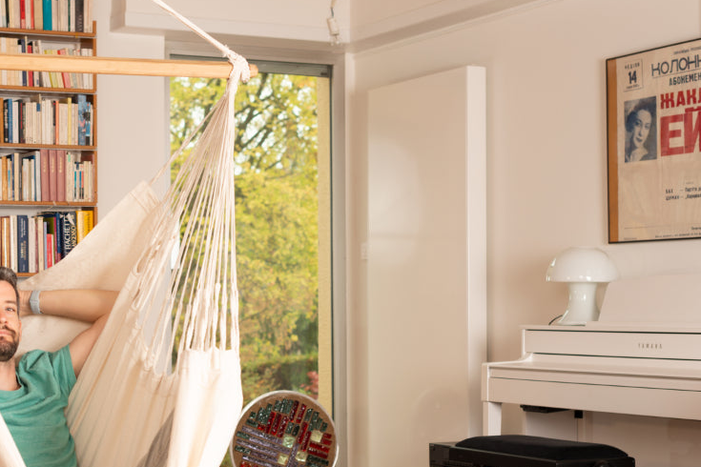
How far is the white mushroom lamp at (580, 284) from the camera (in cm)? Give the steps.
Edge pixels: (581, 247), (581, 324)
Actual size ≈ 26.3 cm
Apparent size = 324 - 247 = 77 px
Focal length ≈ 1150 px
Distance = focal length * actual size / apparent size = 1150 * 26.3 / 77 = 392.8 cm
